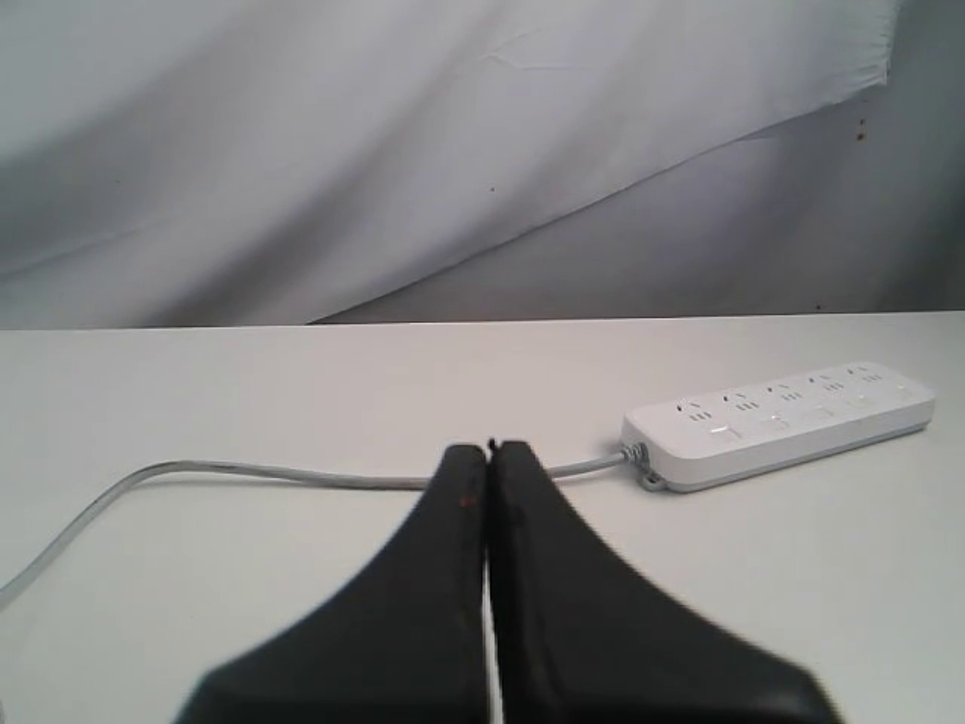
How far ahead of your fingertips is the power strip, counting only the way the gripper faces?
34.0 centimeters
Does the power strip appear on the left or right relative to the tool tip?
right
